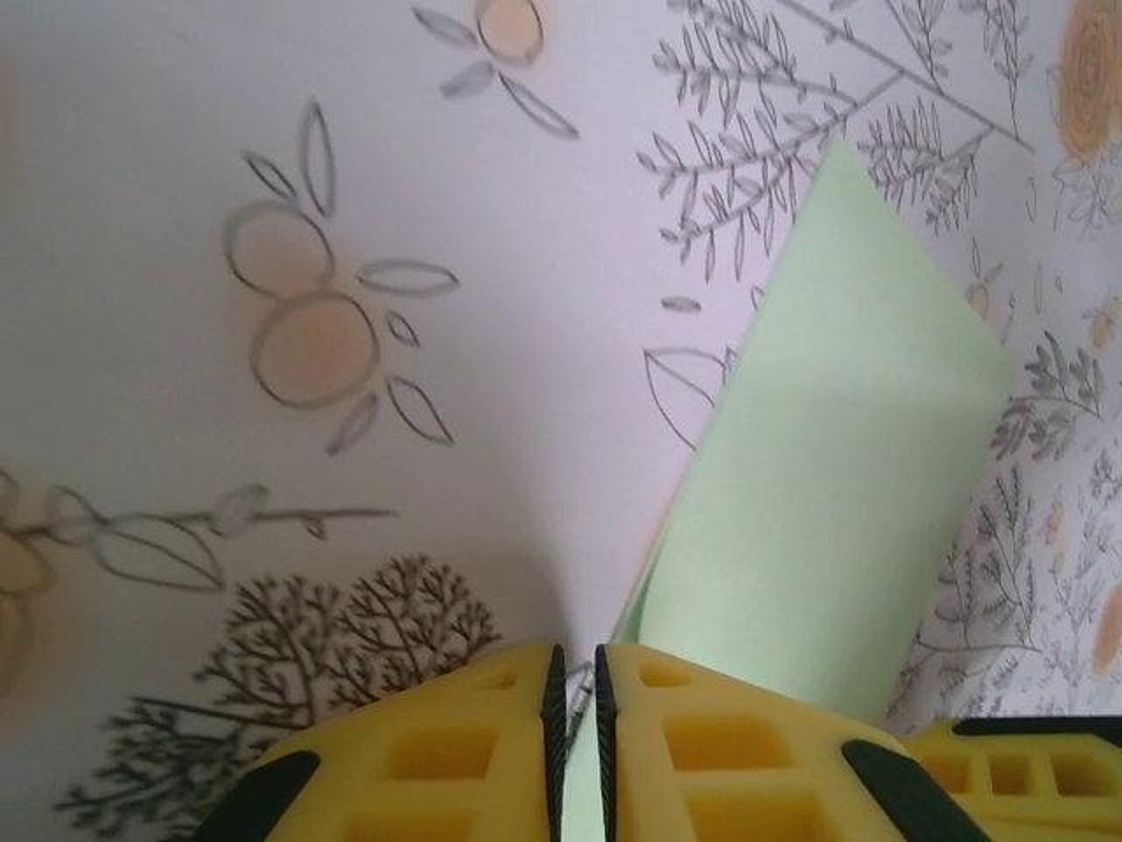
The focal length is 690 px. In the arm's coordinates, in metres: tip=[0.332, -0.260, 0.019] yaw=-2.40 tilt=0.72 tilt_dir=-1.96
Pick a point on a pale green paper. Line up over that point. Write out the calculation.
Pale green paper: pixel (816, 516)
Going straight down, the gripper lands at: (564, 661)
Gap right in the picture ≈ 0.060 m
Gap up in the picture ≈ 0.010 m
Picture right, in the arm's axes = (cos(yaw), sin(yaw)) = (cos(-2.40), sin(-2.40)) = (-0.737, -0.675)
Picture up, in the arm's axes = (-sin(yaw), cos(yaw)) = (0.675, -0.737)
Move = gap right × picture right + gap up × picture up = 0.060 × (-0.737, -0.675) + 0.010 × (0.675, -0.737) = (-0.037, -0.048) m
Goal = tip + move = (0.332, -0.260) + (-0.037, -0.048) = (0.295, -0.308) m
Length of the move = √((-0.037)² + (-0.048)²) = 0.061 m
Lined up before the move (within 0.02 m)? 0.061 ≥ 0.02, so no
